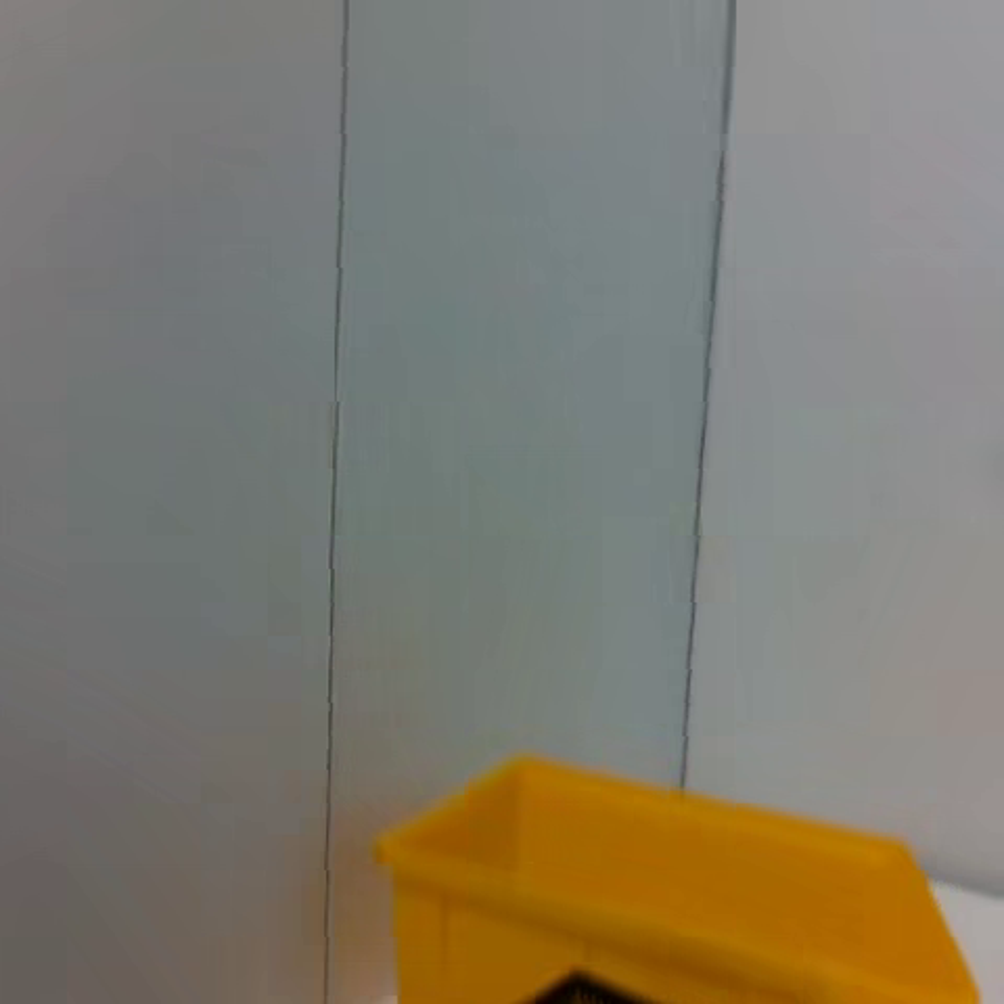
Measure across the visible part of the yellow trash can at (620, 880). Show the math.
Real size ~ 22.9 cm
Opposite edges: (392, 880), (927, 880)
Size in the image = 927 - 392 = 535 px
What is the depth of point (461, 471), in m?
0.656
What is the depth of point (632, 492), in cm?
81.3
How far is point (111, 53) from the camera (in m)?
0.450
